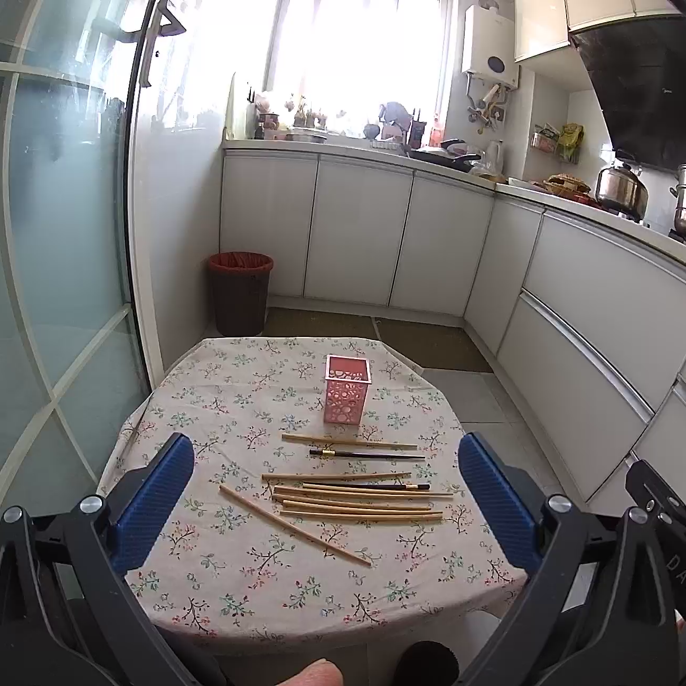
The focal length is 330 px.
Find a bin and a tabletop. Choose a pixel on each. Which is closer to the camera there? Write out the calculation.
Bin: pixel (240, 293), depth ≈ 118.6 cm
Tabletop: pixel (233, 591), depth ≈ 30.0 cm
Depths: 30.0 < 118.6
Closer: tabletop
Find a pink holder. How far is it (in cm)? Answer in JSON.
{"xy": [346, 391], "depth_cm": 55.0}
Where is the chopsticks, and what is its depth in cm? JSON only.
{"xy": [359, 492], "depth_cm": 45.8}
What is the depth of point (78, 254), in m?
0.33
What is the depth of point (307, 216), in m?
1.31
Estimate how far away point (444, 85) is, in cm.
142.4
